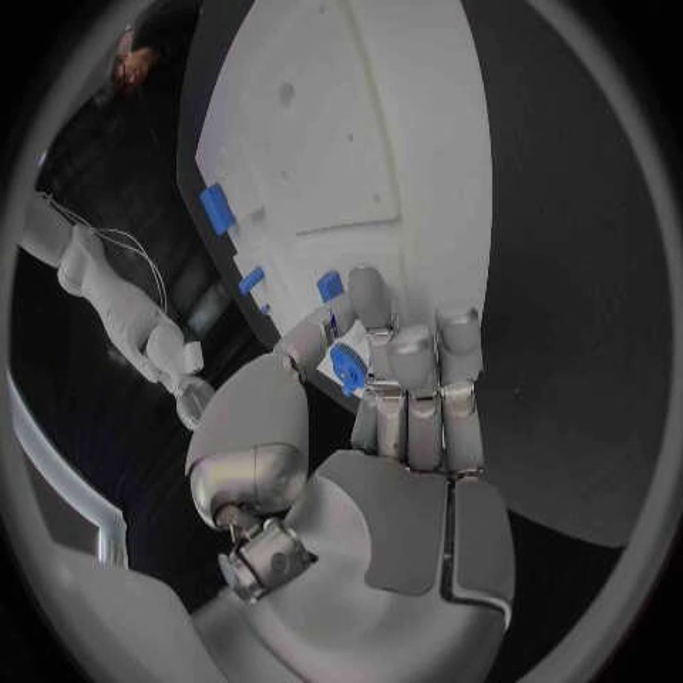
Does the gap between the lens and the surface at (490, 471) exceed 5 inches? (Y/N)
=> Y
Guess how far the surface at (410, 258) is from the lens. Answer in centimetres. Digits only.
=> 11.5
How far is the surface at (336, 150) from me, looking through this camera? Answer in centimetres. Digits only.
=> 9.2
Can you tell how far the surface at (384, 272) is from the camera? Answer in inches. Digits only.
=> 5.0
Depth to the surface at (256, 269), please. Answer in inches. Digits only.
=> 9.9
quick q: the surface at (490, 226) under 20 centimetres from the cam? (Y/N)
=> Y
